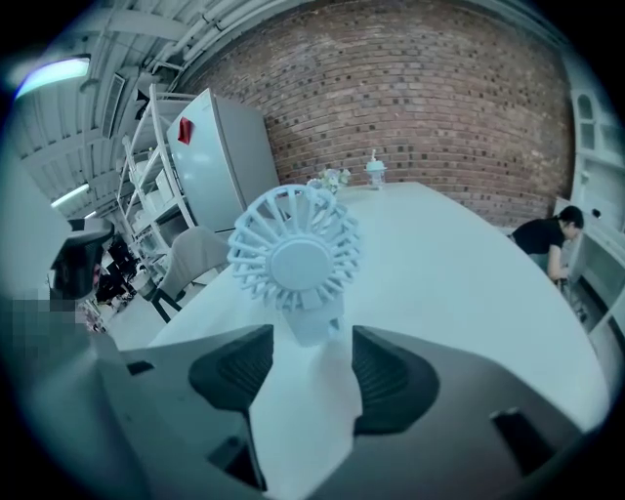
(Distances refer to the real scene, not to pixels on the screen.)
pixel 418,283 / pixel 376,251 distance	9.8 cm.
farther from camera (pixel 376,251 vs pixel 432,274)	Pixel 376,251.
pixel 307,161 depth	109.3 cm.
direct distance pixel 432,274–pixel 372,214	28.0 cm.
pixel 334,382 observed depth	10.1 cm.
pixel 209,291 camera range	24.2 cm.
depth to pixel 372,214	41.4 cm.
